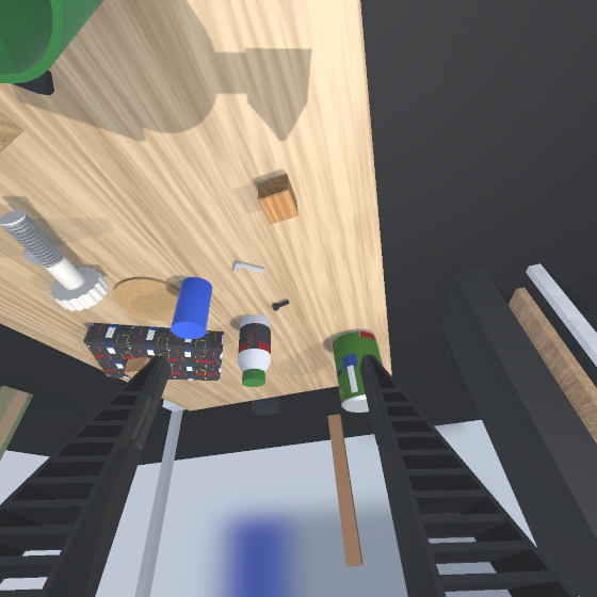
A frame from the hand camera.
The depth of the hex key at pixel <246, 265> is 0.324 meters.
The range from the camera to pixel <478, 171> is 0.990 meters.
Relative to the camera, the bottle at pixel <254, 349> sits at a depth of 0.374 meters.
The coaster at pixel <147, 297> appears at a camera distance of 0.358 meters.
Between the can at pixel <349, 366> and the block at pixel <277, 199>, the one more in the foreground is the block.
